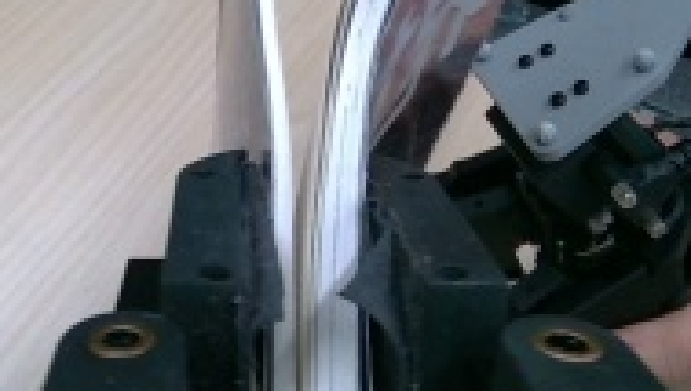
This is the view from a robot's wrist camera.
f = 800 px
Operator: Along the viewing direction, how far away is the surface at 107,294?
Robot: 36.1 centimetres
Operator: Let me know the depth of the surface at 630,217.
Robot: 25.9 centimetres
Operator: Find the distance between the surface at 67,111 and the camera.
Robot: 41.9 centimetres
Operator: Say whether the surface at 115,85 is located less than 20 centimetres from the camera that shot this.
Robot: no
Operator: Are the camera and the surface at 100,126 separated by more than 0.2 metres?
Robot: yes
